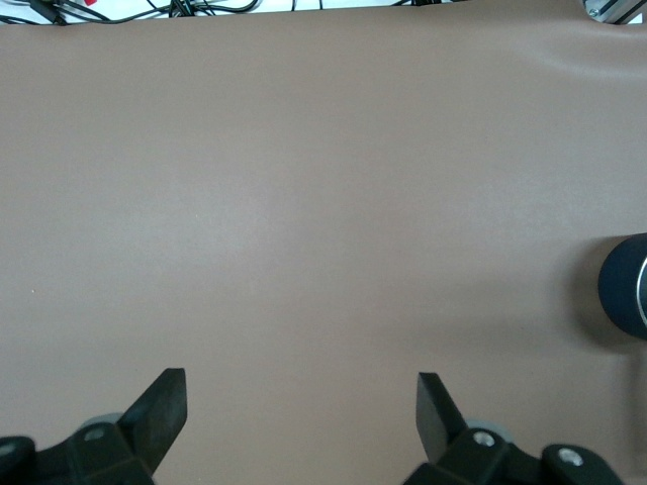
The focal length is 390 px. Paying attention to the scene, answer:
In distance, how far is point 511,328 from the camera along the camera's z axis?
588mm

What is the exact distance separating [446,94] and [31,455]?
63.1 centimetres

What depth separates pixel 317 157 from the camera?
23.80 inches

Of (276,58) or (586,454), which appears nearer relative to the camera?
(586,454)

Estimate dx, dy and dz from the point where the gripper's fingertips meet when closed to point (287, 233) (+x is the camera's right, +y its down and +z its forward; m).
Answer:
(-0.050, -0.082, 0.439)

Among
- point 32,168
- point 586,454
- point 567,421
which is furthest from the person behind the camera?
point 32,168

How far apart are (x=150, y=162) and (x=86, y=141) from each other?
110 mm

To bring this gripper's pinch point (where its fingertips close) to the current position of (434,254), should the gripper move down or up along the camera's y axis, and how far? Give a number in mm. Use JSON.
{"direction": "up", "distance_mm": 51}

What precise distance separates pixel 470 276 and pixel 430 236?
85 millimetres

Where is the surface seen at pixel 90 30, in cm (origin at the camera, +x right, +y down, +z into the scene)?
(-37.8, -34.6, 62.2)

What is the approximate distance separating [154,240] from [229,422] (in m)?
0.31

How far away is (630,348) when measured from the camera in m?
0.58

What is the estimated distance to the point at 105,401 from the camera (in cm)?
60.9

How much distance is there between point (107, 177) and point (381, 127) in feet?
1.44

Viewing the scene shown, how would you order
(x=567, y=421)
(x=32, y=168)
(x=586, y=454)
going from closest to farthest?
(x=586, y=454) < (x=567, y=421) < (x=32, y=168)

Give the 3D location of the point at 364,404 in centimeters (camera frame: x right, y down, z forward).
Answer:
(5.7, 24.0, 59.4)

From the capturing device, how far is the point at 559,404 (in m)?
0.58

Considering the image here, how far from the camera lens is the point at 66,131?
0.62m

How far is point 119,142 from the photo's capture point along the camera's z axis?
2.022 ft

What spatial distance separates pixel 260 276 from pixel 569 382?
0.49 meters

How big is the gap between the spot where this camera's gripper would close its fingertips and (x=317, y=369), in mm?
451

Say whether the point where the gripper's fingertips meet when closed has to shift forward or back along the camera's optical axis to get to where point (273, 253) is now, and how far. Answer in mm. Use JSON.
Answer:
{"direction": "forward", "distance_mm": 440}

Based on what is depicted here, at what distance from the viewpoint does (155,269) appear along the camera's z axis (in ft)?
2.00

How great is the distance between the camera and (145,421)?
0.388ft

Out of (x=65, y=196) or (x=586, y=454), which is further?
(x=65, y=196)

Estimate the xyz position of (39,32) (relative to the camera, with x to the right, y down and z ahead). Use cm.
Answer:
(-46.0, -34.3, 62.5)
